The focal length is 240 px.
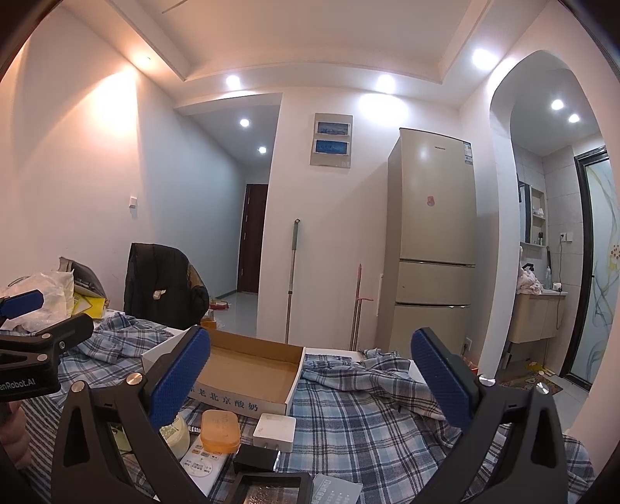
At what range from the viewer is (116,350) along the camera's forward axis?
1.002 ft

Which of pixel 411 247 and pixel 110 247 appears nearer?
pixel 411 247

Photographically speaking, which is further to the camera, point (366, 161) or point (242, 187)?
point (242, 187)

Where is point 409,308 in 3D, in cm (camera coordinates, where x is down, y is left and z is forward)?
(28.5, -57.2, 126.1)

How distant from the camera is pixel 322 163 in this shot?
1786 millimetres

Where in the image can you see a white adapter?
(274,427)

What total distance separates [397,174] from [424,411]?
1.394 metres

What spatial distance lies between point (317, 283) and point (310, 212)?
1.791 ft

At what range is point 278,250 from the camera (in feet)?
5.975

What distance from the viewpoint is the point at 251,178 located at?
14.850 ft

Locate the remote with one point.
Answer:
(202, 465)

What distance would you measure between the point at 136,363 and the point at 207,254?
10.637 ft

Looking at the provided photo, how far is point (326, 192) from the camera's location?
5.860 ft

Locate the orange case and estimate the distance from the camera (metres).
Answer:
[219, 425], 0.195 metres

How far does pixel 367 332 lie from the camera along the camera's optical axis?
1.729 m

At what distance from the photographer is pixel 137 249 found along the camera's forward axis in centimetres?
132.8

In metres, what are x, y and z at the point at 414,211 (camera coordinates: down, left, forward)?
(-0.272, -0.597, 1.247)

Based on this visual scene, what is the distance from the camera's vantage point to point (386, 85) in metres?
1.618

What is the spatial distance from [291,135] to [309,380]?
1904 millimetres

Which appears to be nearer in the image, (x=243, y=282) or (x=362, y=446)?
(x=362, y=446)
